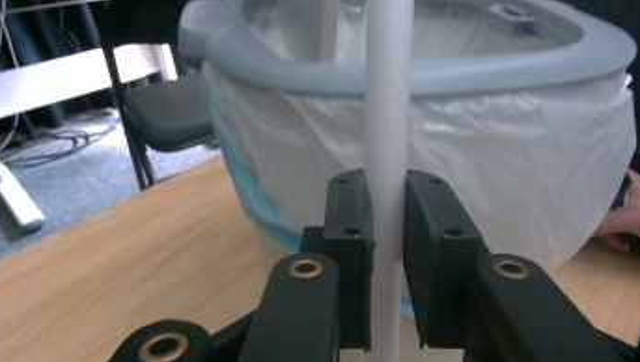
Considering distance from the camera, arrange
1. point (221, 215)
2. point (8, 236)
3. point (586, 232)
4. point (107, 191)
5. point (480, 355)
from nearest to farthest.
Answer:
1. point (480, 355)
2. point (586, 232)
3. point (221, 215)
4. point (8, 236)
5. point (107, 191)

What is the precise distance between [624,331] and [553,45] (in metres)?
0.27

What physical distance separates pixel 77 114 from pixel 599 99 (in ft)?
7.78

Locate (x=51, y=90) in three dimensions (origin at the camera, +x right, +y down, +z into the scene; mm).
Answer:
(-1063, -359, 1685)

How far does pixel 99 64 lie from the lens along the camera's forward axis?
176.6 centimetres

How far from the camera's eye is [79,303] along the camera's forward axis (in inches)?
14.98

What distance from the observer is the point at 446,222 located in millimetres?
80

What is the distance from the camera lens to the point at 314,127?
0.15 m

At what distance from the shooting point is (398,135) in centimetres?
10.0

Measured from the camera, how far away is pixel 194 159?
159.8 centimetres

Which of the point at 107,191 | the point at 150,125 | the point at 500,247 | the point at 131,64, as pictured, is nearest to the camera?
the point at 500,247

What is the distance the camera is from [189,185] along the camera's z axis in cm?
52.8

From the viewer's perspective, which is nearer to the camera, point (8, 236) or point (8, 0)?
point (8, 236)

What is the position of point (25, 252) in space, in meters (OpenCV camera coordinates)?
(-0.307, 0.075, 0.440)

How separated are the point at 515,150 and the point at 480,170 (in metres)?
0.02

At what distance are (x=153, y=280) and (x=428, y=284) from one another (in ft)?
1.23

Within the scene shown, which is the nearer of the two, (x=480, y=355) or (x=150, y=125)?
(x=480, y=355)

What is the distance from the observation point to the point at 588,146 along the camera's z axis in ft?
0.54

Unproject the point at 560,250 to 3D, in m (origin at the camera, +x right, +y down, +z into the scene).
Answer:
(0.122, 0.035, 0.195)

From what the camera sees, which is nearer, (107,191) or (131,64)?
(107,191)

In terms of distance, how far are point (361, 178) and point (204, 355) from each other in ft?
0.20

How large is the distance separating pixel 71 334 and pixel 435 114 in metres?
0.36

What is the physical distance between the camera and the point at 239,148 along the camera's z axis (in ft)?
0.57
